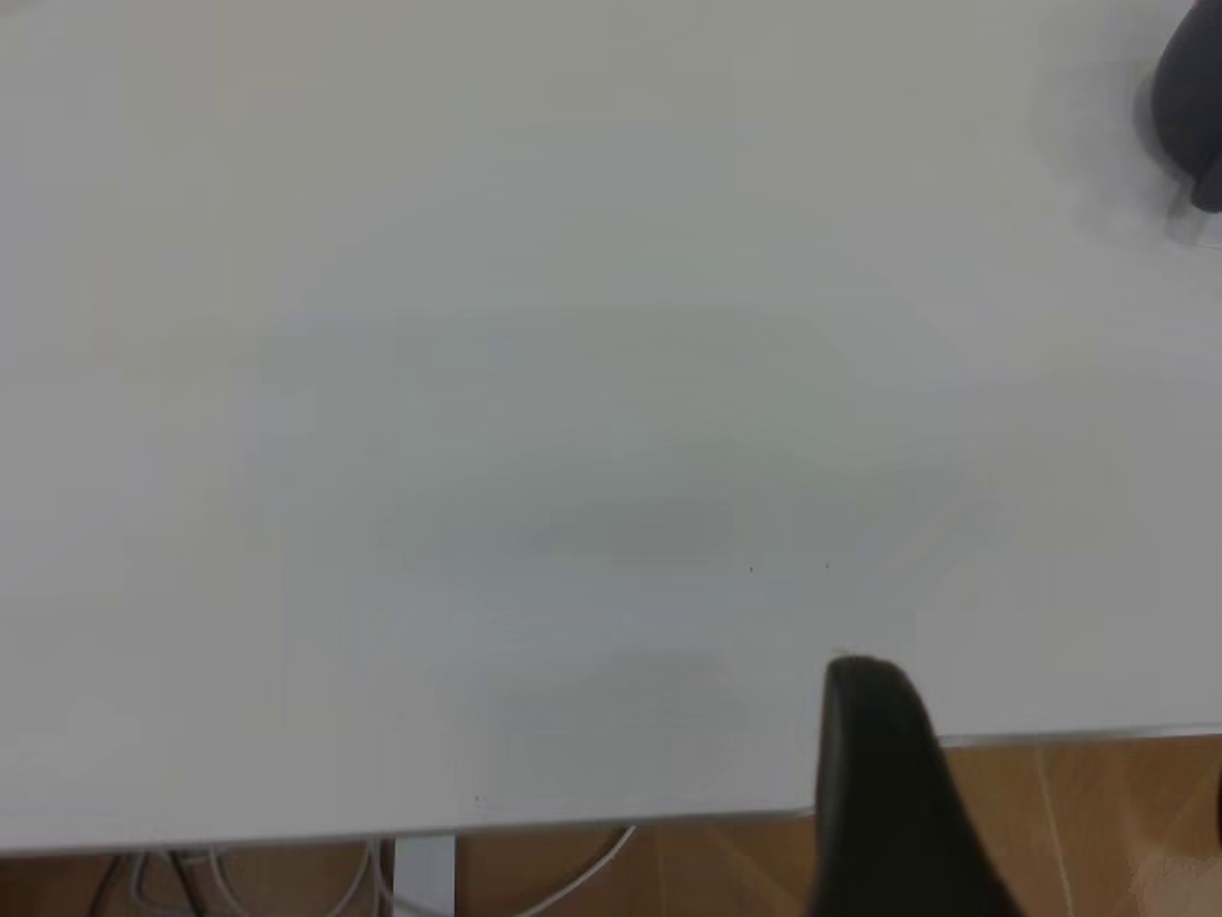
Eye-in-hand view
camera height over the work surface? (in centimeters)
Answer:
Approx. 45.2 cm
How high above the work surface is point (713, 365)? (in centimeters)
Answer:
Approx. 0.0 cm
